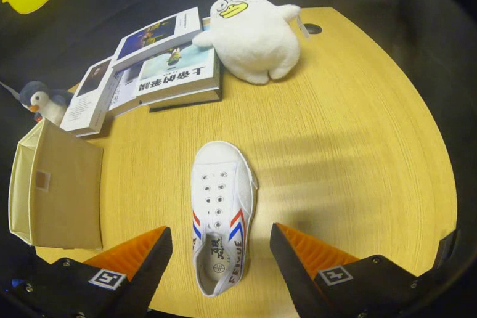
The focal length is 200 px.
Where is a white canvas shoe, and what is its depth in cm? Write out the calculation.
Pixel: (221, 214)
Endpoints: (193, 219), (252, 218)
Apparent size = √((252 - 193)² + (219 - 218)²) = 59 px
True size ≈ 7.5 cm
Distance = focal length · true size / apparent size = 200 · 7.5 / 59 = 25.4 cm
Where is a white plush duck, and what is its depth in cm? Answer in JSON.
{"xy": [251, 37], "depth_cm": 26.3}
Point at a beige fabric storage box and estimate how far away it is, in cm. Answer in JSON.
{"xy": [57, 194], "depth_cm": 27.4}
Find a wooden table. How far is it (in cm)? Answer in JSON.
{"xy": [344, 154], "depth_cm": 26.3}
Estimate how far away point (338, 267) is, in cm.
6.8
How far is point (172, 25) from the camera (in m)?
0.394
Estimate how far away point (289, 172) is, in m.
0.283
